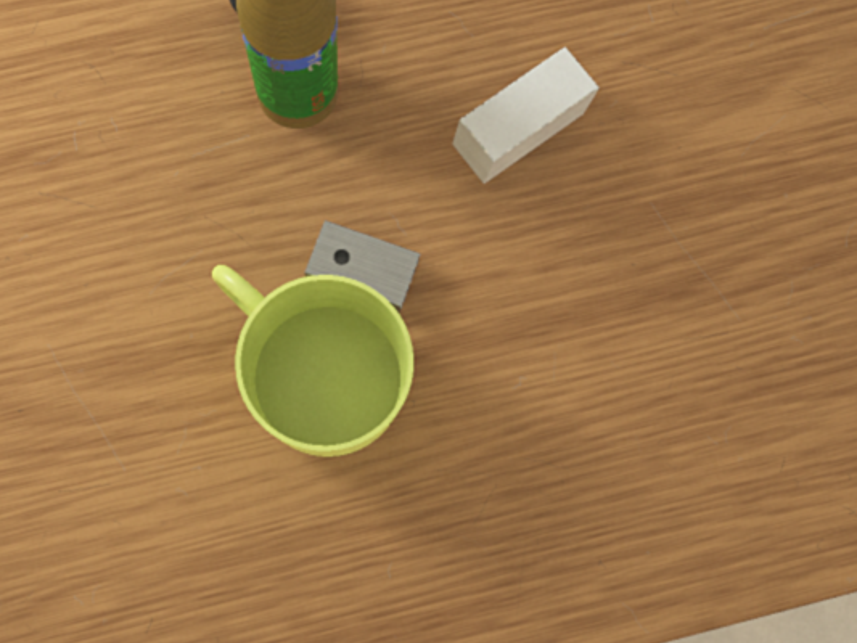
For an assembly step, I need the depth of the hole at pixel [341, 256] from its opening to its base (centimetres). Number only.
1.5

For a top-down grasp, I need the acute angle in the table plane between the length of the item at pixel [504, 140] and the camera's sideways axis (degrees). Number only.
37

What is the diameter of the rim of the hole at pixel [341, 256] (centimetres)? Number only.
1.0

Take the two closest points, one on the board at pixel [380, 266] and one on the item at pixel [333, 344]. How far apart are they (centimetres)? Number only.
0.8

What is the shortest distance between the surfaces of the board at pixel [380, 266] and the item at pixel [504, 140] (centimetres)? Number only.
6.5

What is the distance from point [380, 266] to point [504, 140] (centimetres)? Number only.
10.3

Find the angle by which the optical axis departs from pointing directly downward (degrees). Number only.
13

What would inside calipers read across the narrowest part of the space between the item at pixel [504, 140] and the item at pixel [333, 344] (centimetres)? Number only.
11.2

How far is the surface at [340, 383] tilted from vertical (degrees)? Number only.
90

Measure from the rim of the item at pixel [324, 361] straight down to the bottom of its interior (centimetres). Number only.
6.6

